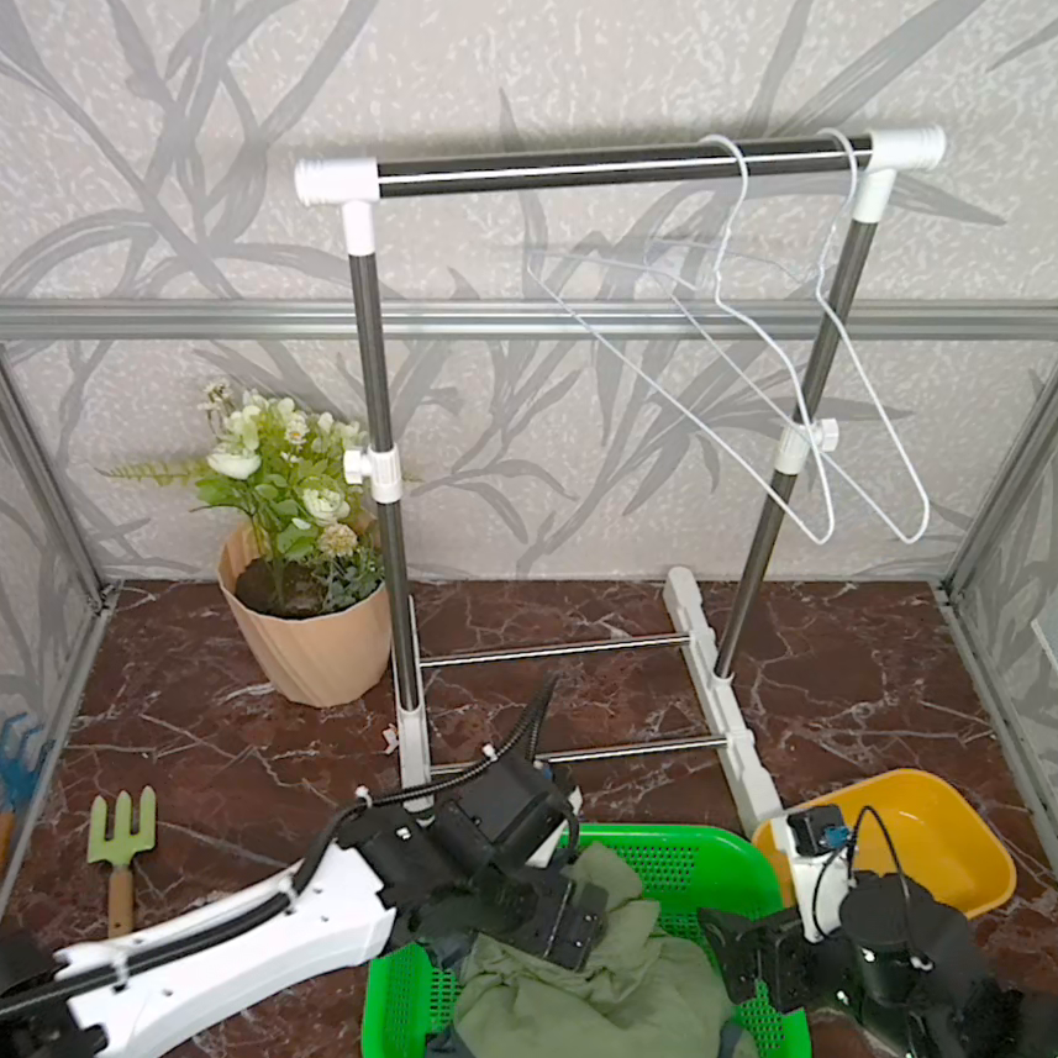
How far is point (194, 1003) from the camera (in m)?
0.463
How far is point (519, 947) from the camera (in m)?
0.700
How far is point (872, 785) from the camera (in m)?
0.958
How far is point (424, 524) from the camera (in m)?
1.203
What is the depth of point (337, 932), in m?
0.519
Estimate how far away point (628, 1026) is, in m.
0.746
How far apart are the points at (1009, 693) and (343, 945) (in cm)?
99.7
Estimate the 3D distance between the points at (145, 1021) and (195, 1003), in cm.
2.9
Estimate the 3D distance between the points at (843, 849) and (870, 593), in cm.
70.4
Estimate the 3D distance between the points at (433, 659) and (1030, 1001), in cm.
73.1
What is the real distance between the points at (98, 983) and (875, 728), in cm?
92.2
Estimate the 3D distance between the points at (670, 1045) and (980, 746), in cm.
56.7
